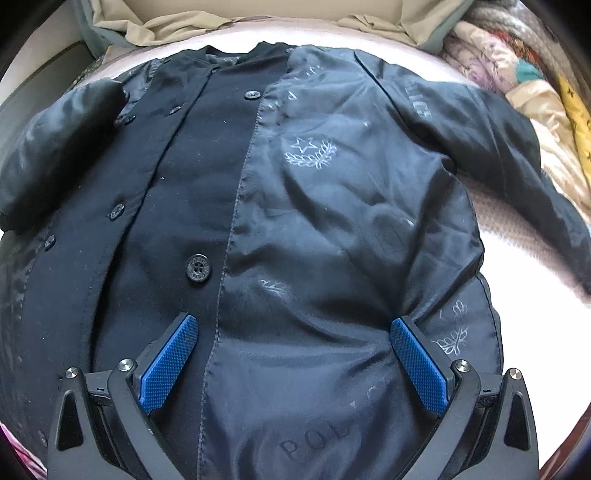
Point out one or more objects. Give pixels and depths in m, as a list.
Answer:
- buttons (200, 267): 0.100 m

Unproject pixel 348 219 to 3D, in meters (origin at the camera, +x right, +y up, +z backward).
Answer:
(0.026, 0.015, -0.101)

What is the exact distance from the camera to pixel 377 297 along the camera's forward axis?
9.3cm

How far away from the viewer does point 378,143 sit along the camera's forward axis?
0.128m

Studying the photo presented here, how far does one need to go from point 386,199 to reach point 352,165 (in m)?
0.028

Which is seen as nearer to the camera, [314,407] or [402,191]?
[314,407]

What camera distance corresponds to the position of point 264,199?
0.373ft

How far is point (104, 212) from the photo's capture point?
0.118 m

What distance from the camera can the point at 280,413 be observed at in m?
0.073

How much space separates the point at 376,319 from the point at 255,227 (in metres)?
0.071

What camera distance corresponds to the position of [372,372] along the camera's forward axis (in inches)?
3.30

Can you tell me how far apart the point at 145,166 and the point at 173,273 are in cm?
9.8

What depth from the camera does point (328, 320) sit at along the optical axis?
0.092 meters

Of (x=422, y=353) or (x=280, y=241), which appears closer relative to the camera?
(x=422, y=353)

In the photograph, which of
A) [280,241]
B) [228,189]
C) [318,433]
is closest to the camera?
[318,433]

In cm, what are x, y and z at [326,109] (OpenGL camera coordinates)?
(2.6, 10.6, -14.4)

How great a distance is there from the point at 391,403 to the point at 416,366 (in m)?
0.020

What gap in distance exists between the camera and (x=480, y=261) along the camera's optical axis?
0.308 feet
